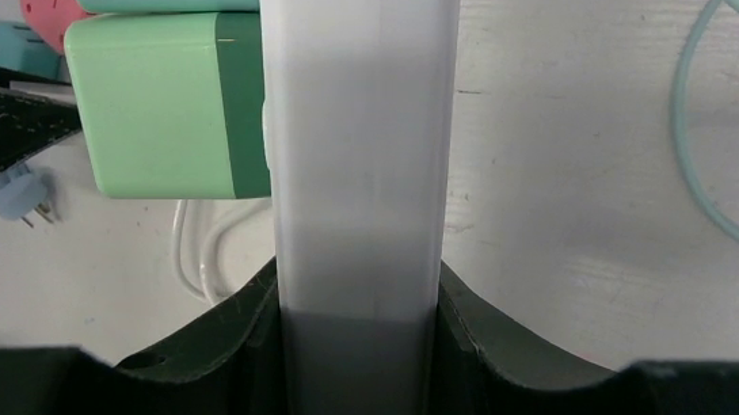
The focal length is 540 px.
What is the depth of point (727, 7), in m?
0.167
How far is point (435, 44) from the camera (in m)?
0.080
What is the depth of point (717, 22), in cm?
16.9
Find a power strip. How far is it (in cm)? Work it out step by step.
Pixel: (362, 133)
Edges: (273, 188), (446, 188)
Apparent size = 446 − 273 = 173 px
Physical size ≈ 2.9 cm
Depth = focal length × physical size ÷ apparent size = 540 × 2.9 ÷ 173 = 9.1 cm
